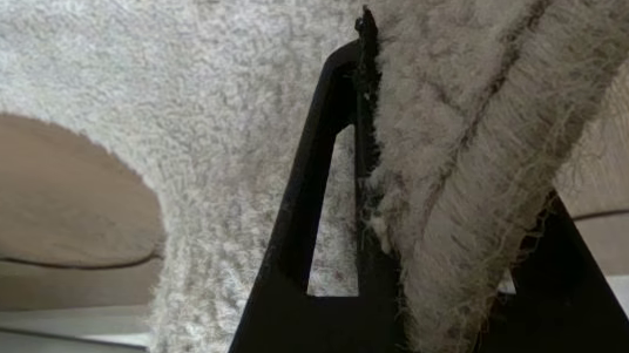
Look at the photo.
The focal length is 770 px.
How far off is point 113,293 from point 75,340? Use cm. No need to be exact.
About 97 centimetres.
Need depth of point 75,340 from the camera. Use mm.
About 2409 millimetres.
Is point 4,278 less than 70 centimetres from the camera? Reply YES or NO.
NO.
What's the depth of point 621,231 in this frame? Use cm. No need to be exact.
About 97 centimetres.
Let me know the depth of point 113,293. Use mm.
About 1543 millimetres.
